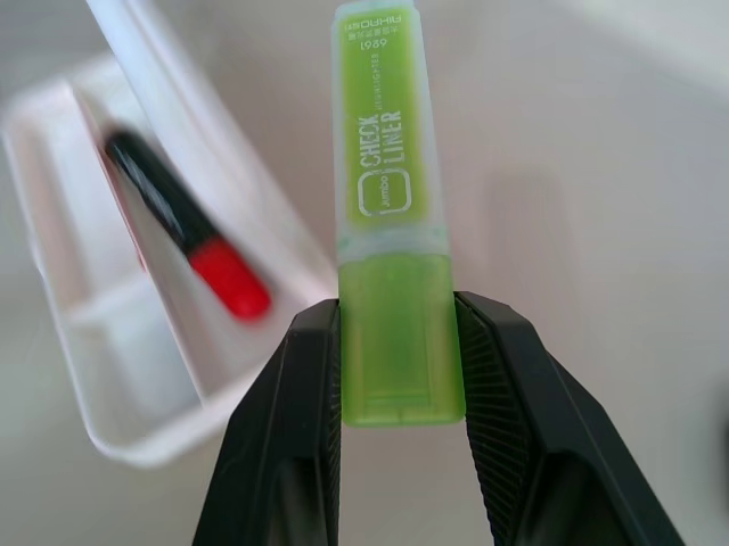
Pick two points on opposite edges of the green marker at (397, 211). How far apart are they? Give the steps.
Real span ~ 2.3 cm
Edges: (337, 214), (442, 210)
Span in pixels = sqrt((442 - 337)**2 + (214 - 210)**2) = 105 px
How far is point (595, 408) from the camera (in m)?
0.063
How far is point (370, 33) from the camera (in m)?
0.118
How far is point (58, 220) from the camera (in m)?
0.211
